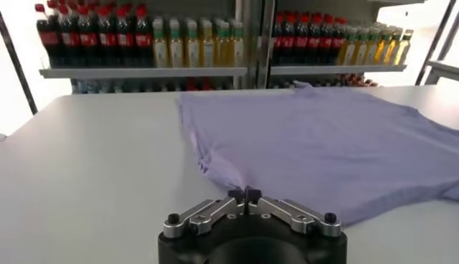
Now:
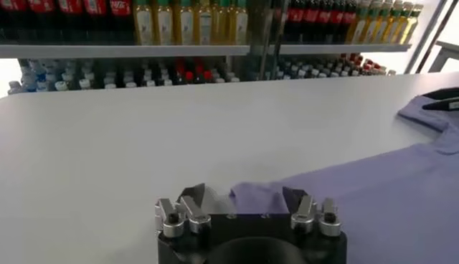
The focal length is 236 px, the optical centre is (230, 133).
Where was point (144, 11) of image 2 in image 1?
[160, 42]
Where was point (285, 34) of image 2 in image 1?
[277, 57]
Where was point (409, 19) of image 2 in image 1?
[400, 42]
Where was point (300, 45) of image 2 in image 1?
[293, 66]
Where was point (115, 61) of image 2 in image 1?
[140, 81]
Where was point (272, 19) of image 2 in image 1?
[261, 45]
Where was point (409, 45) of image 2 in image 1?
[405, 66]
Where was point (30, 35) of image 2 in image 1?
[79, 62]
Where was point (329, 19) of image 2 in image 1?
[318, 44]
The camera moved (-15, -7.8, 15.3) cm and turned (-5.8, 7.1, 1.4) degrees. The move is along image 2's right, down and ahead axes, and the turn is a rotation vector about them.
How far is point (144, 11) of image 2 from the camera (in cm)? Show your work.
Match in image 1: (160, 42)
Lens distortion: small
With the camera's turn undone = (160, 42) rotated by (5.8, -7.1, -1.4) degrees = (120, 10)
Disparity in x = 120 - 144 = -24 px
Pixels from centre = 120 - 230 = -110 px
Depth = (focal length * move right - pixels from centre * move ahead) / disparity = (236 * (-15) - (-110) * 15.3) / (-24) = (-3540 - (-1683)) / (-24) = -1857 / (-24) = 77.4 cm
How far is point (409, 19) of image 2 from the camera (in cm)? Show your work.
Match in image 1: (400, 42)
Lens distortion: small
With the camera's turn undone = (400, 42) rotated by (5.8, -7.1, -1.4) degrees = (363, 18)
Disparity in x = 363 - 409 = -46 px
Pixels from centre = 363 - 230 = 133 px
Depth = (focal length * move right - pixels from centre * move ahead) / disparity = (236 * (-15) - 133 * 15.3) / (-46) = (-3540 - 2034.9) / (-46) = -5574.9 / (-46) = 121.2 cm
